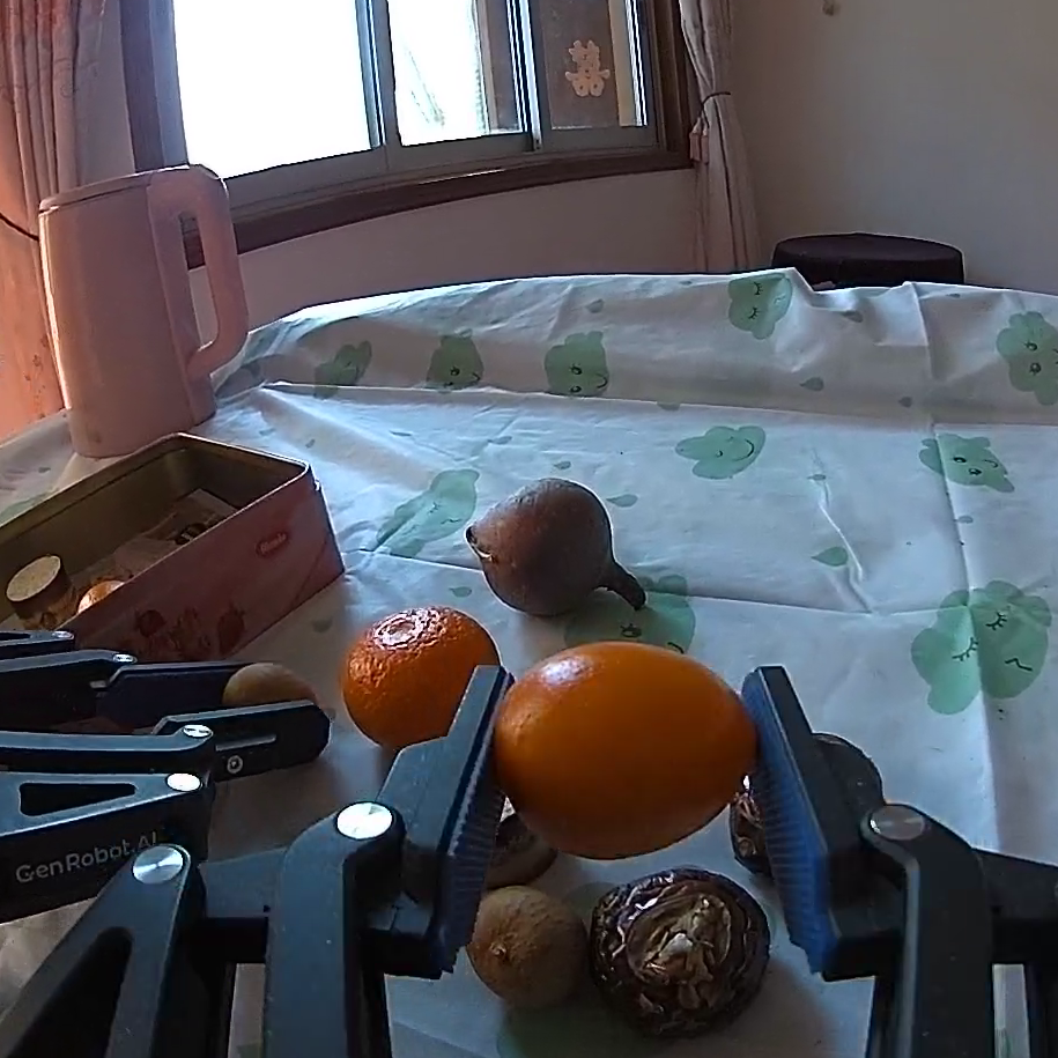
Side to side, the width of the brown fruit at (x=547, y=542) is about 4.5 cm.
